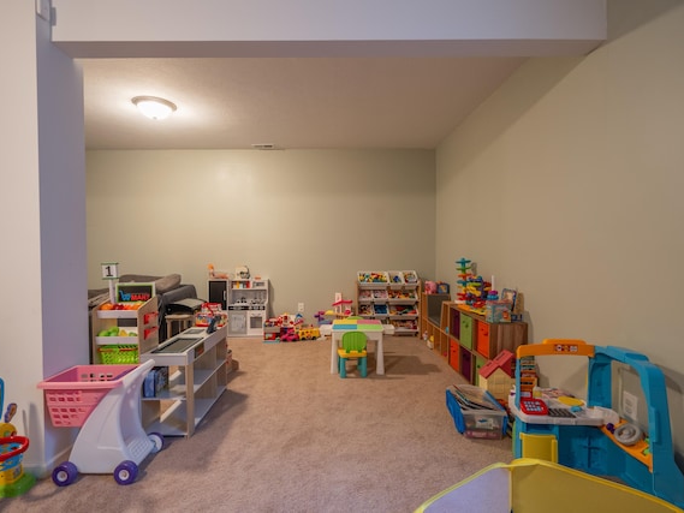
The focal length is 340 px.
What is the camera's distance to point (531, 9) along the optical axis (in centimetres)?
197

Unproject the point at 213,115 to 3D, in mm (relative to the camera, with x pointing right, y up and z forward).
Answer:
(-1478, 1610, 3831)

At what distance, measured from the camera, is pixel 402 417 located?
249cm

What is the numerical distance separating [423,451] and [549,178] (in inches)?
80.3

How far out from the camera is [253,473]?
72.0 inches

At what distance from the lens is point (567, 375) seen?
2344 millimetres

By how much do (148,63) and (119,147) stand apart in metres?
2.87

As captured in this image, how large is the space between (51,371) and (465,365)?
10.6 feet

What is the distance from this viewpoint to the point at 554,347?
179 cm

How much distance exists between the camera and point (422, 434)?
2269mm

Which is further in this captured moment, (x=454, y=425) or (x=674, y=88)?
(x=454, y=425)

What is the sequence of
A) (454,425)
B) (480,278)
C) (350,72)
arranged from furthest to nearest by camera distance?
(480,278)
(350,72)
(454,425)

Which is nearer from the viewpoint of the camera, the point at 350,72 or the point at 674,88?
the point at 674,88

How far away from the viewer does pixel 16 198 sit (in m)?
1.75

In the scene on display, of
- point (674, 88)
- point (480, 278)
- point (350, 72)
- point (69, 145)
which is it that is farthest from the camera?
point (480, 278)

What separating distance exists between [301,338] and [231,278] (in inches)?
56.3

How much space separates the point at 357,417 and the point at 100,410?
161cm

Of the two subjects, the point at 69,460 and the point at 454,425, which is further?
the point at 454,425

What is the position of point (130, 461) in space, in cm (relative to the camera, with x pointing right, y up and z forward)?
(-112, -108, 175)

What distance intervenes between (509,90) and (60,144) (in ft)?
11.3

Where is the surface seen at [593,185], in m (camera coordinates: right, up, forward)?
(1.49, 0.42, 2.08)

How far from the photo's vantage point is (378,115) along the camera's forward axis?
394 centimetres

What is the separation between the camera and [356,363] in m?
3.73
